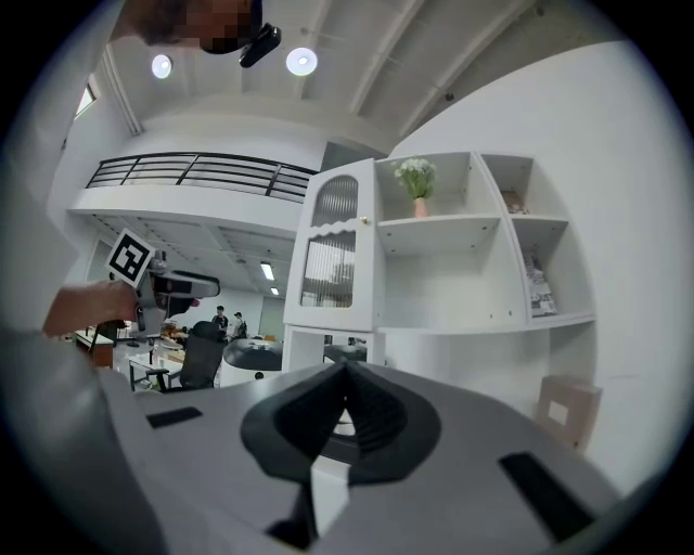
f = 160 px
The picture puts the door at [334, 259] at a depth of 50 cm.
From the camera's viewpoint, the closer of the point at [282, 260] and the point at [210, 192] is the point at [210, 192].
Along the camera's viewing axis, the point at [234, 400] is 5 cm out.
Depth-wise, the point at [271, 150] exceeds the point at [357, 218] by 189 cm.
